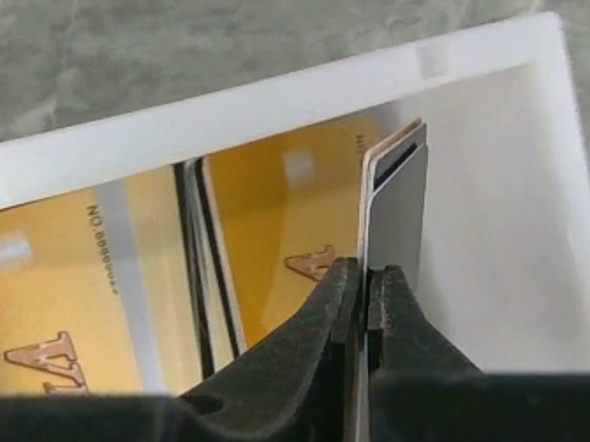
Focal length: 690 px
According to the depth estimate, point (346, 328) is 4.2 in from the camera.
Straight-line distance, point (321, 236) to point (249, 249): 0.8 in.
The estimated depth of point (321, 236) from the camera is 8.1 in.
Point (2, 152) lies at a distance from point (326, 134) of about 3.9 in.
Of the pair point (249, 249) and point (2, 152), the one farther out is point (249, 249).
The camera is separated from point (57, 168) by 5.0 in.
